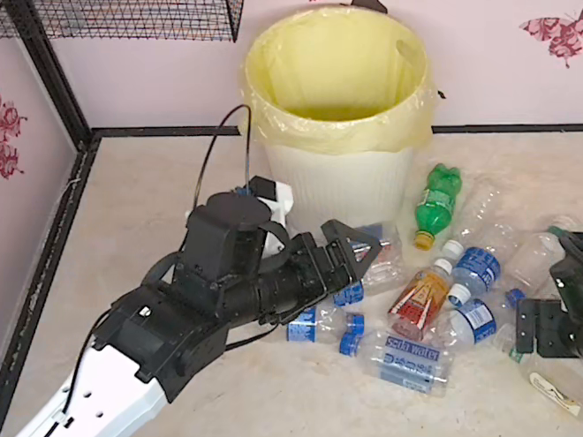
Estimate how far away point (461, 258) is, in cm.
100.2
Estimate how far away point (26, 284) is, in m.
1.08
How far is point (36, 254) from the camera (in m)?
1.11
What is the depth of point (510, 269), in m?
0.99
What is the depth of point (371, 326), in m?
0.97
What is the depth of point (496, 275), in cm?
98.1
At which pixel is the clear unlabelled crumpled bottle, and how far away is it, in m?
(483, 213), 1.052 m
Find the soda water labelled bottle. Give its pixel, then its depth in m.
(412, 365), 0.874 m
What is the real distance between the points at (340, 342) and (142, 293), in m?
0.44
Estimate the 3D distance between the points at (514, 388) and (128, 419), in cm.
59.3
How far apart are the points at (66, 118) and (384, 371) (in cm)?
75.8
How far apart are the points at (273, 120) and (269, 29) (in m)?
0.19
